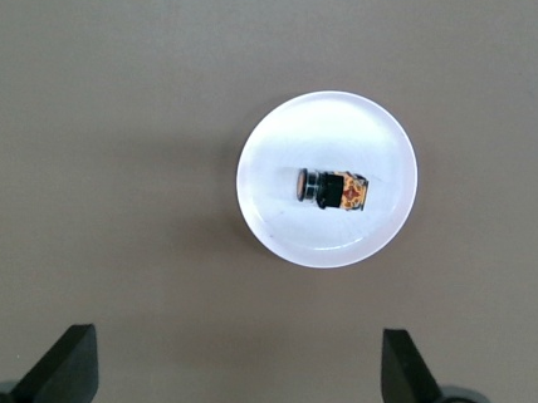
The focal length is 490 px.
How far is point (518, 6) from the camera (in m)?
0.490
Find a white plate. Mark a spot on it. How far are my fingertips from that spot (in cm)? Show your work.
Where the fingertips would meet: pixel (244, 341), depth ≈ 16.4 cm
White plate: pixel (327, 129), depth ≈ 49.8 cm
Forward = object depth - fingertip depth = 49.8 - 16.4 = 33.4 cm
Right of the fingertips ≈ 6.3 cm
Down from the fingertips ≈ -9.5 cm
Total distance = √(forward² + right² + down²) = √(33.4² + 6.3² + (-9.5)²) = 35.3 cm
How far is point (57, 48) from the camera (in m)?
0.473
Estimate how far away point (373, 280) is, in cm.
53.8
